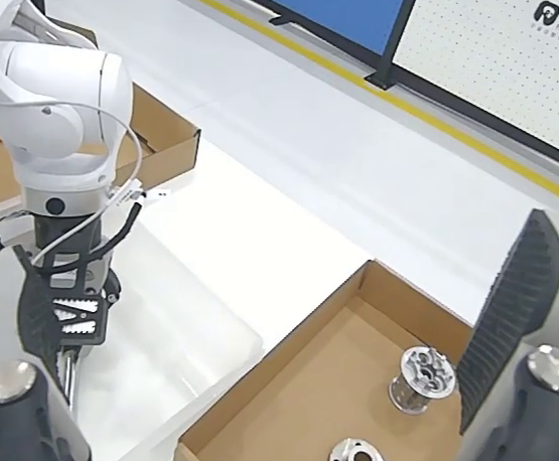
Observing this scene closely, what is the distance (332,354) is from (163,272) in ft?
0.691

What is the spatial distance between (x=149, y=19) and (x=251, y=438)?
2.266m

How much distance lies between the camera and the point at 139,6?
2387 mm

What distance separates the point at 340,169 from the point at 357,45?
0.833 metres

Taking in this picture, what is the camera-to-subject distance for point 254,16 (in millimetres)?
2556

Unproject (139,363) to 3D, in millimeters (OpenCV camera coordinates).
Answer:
(-139, 136, 492)

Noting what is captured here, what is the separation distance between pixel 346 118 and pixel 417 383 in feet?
5.307

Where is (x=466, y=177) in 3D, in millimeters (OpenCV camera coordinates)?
(705, -174, 1851)

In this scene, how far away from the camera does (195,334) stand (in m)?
0.528

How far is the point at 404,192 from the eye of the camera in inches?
67.51

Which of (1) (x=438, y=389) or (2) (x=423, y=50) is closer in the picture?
(1) (x=438, y=389)

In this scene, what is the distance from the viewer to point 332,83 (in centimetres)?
218.5

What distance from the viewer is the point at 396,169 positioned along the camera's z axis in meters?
1.802

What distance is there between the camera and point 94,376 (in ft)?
1.558

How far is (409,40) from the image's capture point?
2060 mm

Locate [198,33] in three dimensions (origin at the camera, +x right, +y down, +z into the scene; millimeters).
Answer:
(-403, -908, 2299)

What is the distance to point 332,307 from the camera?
555mm

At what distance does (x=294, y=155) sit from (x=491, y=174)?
0.790 meters

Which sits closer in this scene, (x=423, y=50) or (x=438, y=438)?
(x=438, y=438)

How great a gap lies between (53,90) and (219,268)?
1.030 ft
